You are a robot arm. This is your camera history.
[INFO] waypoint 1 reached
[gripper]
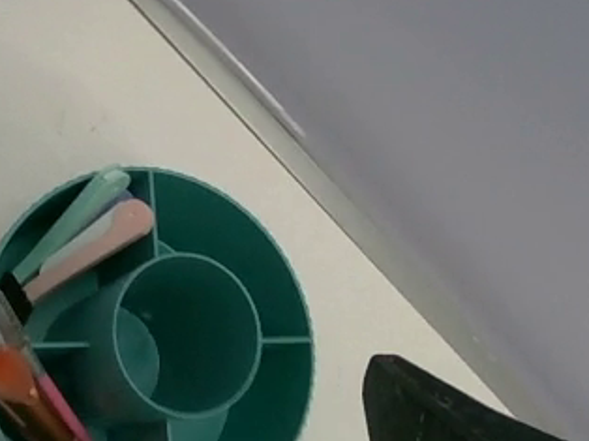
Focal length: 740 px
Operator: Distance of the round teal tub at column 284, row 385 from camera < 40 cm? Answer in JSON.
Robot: {"estimate": true}
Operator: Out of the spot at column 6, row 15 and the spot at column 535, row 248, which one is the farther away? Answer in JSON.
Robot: {"estimate": "spot at column 535, row 248"}
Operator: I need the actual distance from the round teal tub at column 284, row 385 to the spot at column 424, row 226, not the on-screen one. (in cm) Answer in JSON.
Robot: {"estimate_cm": 22.2}
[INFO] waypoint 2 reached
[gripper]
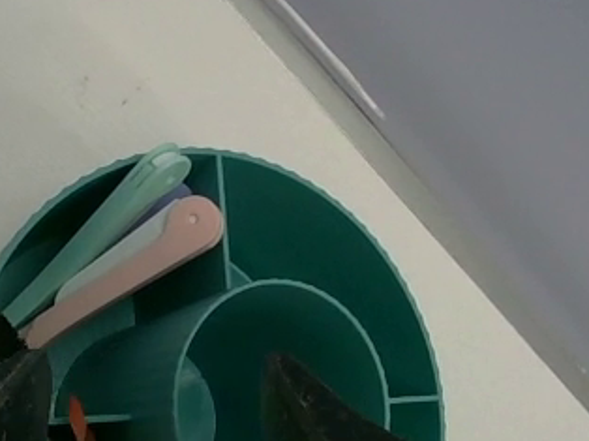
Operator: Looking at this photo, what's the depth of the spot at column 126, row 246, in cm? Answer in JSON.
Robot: {"estimate_cm": 20.2}
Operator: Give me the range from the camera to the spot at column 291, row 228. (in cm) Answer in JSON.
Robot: {"estimate_cm": 24.1}
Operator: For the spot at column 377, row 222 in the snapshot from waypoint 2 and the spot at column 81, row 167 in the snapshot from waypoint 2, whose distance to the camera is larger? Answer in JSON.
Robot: {"estimate": "spot at column 377, row 222 in the snapshot from waypoint 2"}
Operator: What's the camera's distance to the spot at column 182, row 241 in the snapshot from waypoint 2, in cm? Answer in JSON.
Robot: {"estimate_cm": 20.1}
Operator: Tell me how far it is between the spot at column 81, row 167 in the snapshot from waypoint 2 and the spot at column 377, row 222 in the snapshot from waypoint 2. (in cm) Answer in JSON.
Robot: {"estimate_cm": 15.2}
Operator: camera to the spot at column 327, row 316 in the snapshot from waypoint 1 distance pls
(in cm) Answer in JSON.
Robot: {"estimate_cm": 46.2}
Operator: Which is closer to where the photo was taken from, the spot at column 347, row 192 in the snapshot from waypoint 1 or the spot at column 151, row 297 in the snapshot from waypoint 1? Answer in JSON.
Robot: {"estimate": "spot at column 151, row 297 in the snapshot from waypoint 1"}
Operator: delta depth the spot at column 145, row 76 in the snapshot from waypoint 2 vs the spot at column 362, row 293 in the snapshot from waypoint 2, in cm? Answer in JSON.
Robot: {"estimate_cm": 7.2}
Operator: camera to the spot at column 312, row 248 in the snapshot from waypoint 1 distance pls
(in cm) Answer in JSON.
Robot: {"estimate_cm": 47.1}
